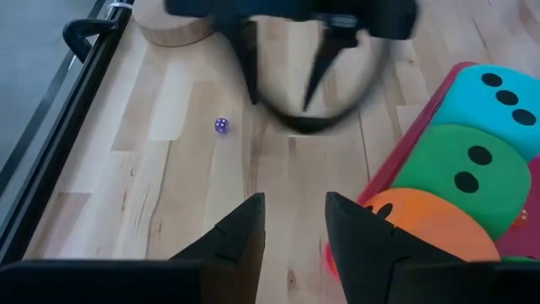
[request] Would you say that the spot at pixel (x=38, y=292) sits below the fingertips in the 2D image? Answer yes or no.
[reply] yes
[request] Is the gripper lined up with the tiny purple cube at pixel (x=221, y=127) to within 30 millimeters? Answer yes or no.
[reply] no
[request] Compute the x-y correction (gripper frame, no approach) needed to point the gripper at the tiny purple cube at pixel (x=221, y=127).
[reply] 72 millimeters left / 26 millimeters down
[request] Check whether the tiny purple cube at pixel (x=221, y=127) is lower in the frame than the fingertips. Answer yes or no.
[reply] no
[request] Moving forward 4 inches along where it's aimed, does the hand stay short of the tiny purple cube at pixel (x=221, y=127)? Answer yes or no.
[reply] yes
